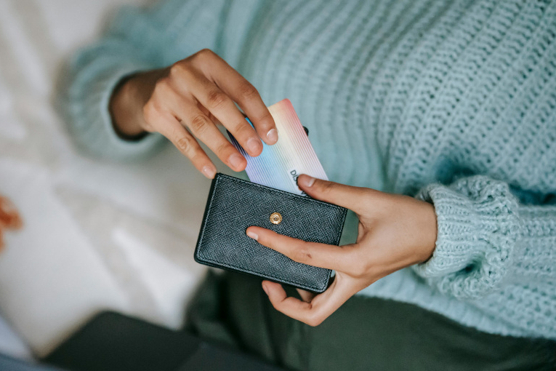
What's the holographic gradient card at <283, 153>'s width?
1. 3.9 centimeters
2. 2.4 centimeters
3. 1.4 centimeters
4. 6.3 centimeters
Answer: 4. 6.3 centimeters
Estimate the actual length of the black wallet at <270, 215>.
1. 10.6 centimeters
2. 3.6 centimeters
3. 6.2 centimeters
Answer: 1. 10.6 centimeters
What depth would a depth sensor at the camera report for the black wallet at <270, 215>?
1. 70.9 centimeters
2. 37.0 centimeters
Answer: 2. 37.0 centimeters
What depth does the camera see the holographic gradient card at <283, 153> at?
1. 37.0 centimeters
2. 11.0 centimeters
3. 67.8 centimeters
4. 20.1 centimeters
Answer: 1. 37.0 centimeters
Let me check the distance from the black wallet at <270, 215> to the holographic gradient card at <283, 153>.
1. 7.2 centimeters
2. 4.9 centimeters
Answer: 2. 4.9 centimeters
